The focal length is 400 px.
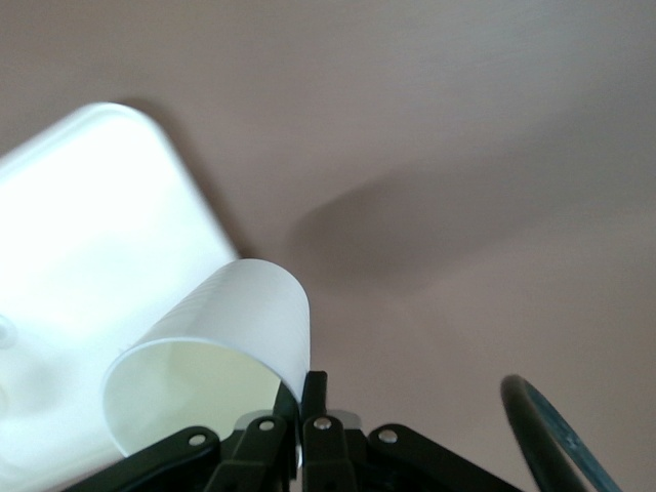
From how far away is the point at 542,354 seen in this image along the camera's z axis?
28.0cm

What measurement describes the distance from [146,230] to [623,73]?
1.014 ft

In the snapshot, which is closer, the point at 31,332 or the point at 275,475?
the point at 275,475

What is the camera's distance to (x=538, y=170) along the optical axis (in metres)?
0.244

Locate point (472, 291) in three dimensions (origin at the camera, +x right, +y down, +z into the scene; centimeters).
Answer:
(9.7, 3.0, 27.0)

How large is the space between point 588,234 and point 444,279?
0.096m

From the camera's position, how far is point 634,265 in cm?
25.8

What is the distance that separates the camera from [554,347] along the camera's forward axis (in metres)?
0.278

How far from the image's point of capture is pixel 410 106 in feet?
0.782

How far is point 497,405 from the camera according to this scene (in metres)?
0.295

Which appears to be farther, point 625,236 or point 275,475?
point 625,236

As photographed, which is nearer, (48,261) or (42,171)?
(42,171)

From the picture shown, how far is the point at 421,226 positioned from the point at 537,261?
0.266 ft

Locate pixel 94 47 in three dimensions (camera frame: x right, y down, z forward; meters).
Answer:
(-0.144, -0.122, 0.240)

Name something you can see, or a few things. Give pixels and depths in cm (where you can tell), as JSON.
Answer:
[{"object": "tray", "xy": [92, 236], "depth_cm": 27.0}, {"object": "held cup", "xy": [226, 349]}]

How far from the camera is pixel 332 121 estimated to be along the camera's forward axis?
0.244 m

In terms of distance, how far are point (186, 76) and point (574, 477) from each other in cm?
26.6

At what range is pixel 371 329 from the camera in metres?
0.283
